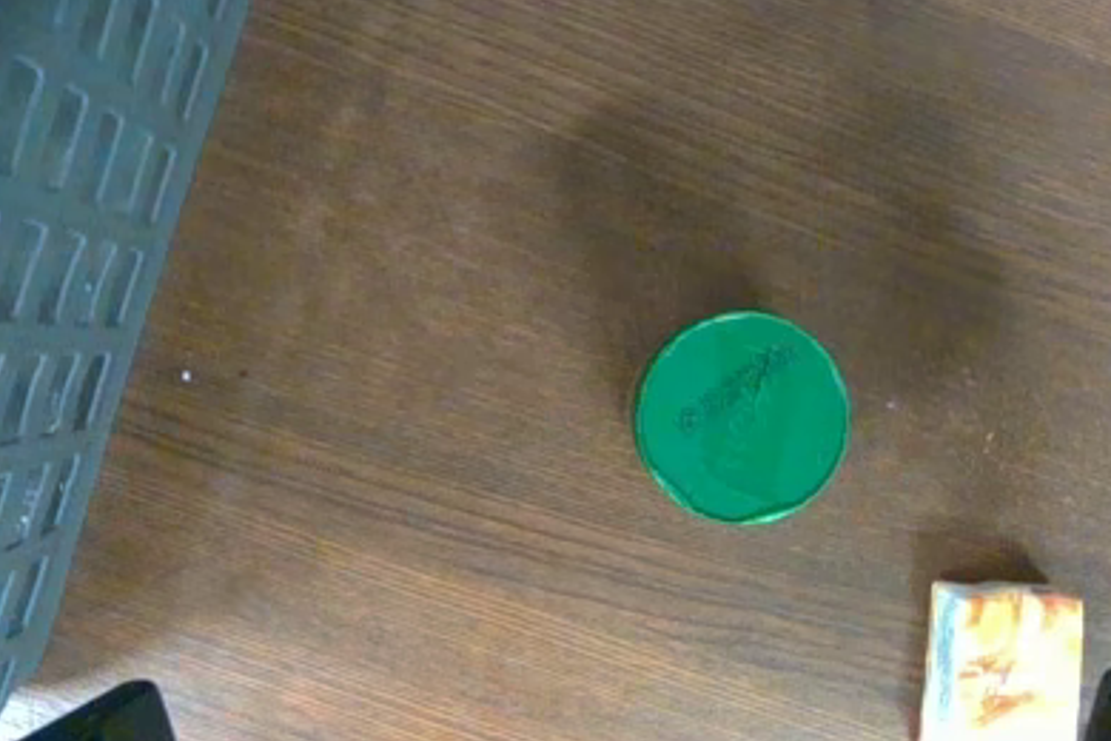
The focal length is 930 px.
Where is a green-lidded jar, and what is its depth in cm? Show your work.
Pixel: (739, 397)
Edge pixels: (648, 370), (837, 465)
Span in the image = √((837 − 648)² + (465 − 370)²) = 212 px
Real span ≈ 6.5 cm
Depth = focal length × real span / span in the image = 930 × 6.5 / 212 = 28.5 cm
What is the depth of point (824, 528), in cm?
37.0
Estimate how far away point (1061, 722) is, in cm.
35.2
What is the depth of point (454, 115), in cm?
36.2
